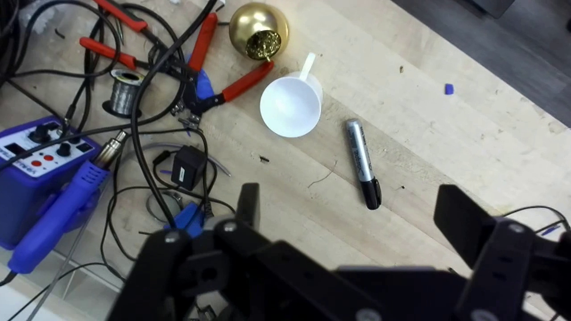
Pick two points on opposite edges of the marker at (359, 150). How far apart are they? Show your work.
Physical size: about 14.0 cm
Edges: (350, 119), (376, 209)
Size in the image = sqrt((376 - 350)^2 + (209 - 119)^2) = 94 px
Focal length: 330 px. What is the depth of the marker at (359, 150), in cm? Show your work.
Distance from the camera = focal length * physical size / size in the image = 330 * 14.0 / 94 = 49.1 cm
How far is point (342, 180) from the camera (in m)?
0.498
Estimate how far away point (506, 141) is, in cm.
43.4
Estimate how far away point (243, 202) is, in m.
0.135
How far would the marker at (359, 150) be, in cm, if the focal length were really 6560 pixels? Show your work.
Distance from the camera = focal length * physical size / size in the image = 6560 * 14.0 / 94 = 977.0 cm
